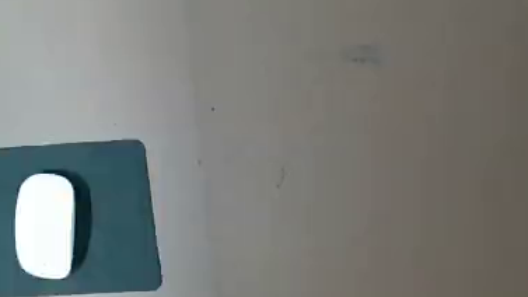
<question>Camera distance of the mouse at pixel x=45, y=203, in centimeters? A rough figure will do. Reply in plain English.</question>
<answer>Looking through the camera, the mouse at pixel x=45, y=203 is about 55 cm away.</answer>
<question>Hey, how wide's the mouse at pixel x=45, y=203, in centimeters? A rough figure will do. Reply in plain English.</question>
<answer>Measured across, the mouse at pixel x=45, y=203 comes to 6 cm.</answer>
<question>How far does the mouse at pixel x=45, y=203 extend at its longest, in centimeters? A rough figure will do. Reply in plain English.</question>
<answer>In the real world, the longest dimension of the mouse at pixel x=45, y=203 is about 11 cm.</answer>
